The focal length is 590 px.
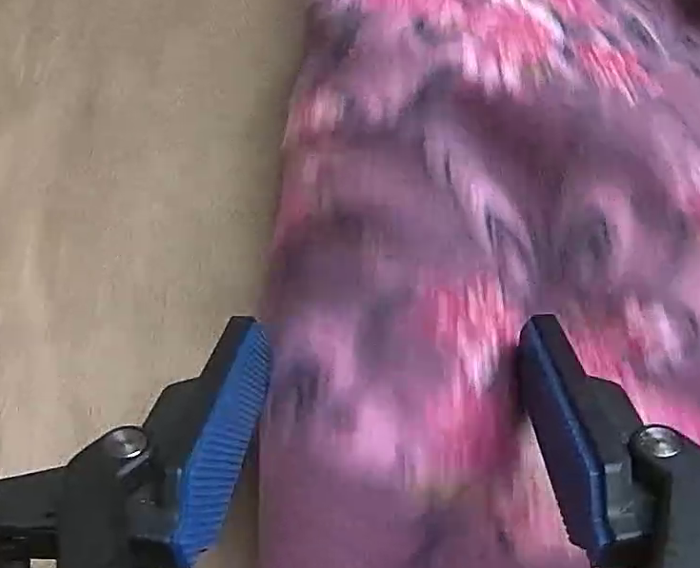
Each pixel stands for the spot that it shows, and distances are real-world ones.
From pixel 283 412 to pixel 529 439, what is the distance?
4.7cm

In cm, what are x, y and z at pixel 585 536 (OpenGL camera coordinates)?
(3.0, -3.5, -6.9)

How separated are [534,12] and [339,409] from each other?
0.335ft

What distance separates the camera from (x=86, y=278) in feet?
0.487

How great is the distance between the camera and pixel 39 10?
0.160 meters

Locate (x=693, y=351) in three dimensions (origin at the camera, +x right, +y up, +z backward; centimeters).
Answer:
(7.3, -1.7, -11.1)

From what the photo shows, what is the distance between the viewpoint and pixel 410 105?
120 millimetres

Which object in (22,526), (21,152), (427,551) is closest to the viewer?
(22,526)

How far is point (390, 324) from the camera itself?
11.0cm

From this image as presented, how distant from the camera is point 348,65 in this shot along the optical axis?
0.125 m

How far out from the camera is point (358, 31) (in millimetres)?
126

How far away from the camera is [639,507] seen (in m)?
0.067

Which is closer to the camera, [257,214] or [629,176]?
[629,176]

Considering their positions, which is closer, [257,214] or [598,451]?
[598,451]

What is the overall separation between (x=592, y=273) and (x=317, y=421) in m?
0.063

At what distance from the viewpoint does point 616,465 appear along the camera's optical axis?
73mm

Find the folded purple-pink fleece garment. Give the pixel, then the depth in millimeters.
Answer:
(518, 174), 120 millimeters

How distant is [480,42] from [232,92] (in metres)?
0.075
